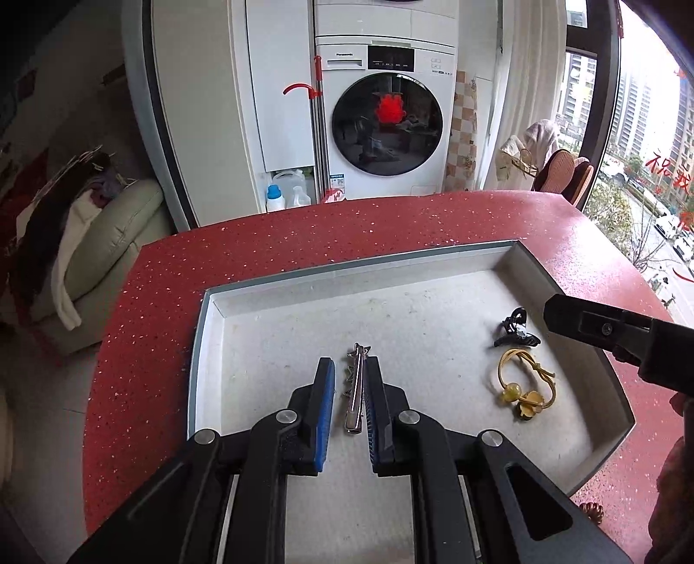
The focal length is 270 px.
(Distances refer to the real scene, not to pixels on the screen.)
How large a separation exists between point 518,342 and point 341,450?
150 millimetres

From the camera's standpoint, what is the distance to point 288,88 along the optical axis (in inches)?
25.82

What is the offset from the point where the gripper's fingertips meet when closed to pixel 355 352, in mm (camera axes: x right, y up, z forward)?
(4, -4, 52)

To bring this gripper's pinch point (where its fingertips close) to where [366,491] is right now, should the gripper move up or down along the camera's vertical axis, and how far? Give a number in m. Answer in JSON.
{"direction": "down", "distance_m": 0.077}

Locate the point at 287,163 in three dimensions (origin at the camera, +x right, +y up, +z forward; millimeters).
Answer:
(-281, 599, 1081)

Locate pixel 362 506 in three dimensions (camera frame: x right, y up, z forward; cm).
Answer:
(0.7, -11.9, 11.7)

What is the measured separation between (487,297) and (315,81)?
2.950 ft

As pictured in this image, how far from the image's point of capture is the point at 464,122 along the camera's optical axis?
39.95 inches

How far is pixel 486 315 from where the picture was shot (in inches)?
8.16

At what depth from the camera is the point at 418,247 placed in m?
0.272

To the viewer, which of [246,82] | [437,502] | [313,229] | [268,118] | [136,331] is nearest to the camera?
[437,502]

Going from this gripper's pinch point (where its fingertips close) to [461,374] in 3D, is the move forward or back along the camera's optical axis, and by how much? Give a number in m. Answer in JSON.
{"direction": "forward", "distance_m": 0.041}

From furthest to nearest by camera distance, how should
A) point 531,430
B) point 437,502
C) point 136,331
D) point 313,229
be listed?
point 313,229 → point 136,331 → point 531,430 → point 437,502

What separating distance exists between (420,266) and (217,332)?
0.175 metres

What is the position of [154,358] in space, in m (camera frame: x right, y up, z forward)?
(-0.175, -0.055, 0.189)

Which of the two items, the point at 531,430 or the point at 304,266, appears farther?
the point at 304,266

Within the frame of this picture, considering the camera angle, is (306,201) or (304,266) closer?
(304,266)

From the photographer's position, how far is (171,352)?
0.193 meters

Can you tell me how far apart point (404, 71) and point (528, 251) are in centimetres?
103.8

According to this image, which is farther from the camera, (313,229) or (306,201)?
(306,201)

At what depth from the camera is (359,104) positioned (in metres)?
0.881

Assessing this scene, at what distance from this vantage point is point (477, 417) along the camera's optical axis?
0.150 meters

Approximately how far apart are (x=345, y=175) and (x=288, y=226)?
0.942 meters

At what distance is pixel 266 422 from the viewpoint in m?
0.070

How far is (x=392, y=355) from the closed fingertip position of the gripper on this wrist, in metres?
0.063

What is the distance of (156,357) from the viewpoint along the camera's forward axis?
0.189m

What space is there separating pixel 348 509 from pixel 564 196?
1.076 meters
